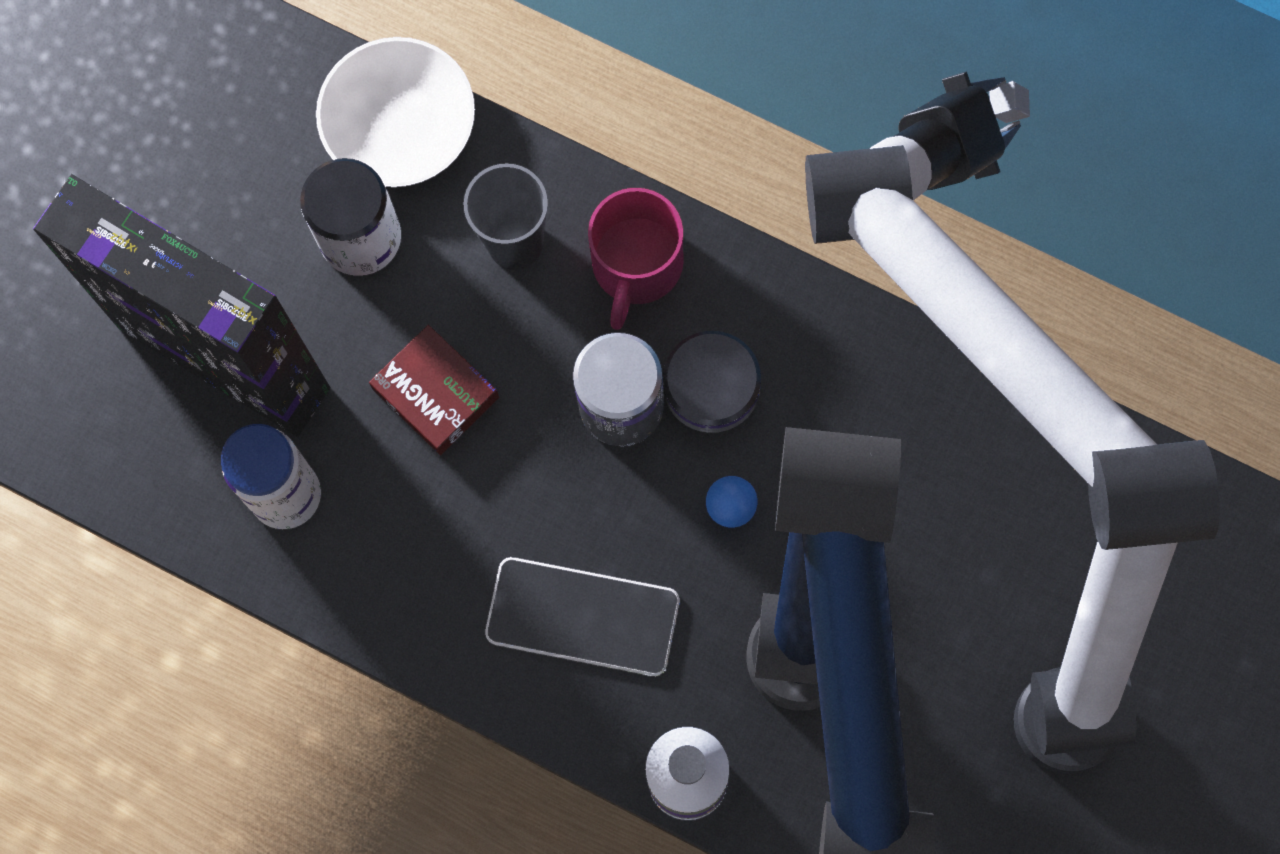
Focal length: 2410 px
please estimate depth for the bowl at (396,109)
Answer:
I'd say 218 cm.
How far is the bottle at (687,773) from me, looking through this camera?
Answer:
About 190 cm.
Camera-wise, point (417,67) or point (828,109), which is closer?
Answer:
Point (417,67) is nearer the lens.
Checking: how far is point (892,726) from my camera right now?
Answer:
Roughly 163 cm from the viewpoint.
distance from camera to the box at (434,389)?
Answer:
209 cm.
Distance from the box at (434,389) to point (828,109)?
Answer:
79 cm or so.
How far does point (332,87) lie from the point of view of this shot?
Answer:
It's roughly 216 cm from the lens.
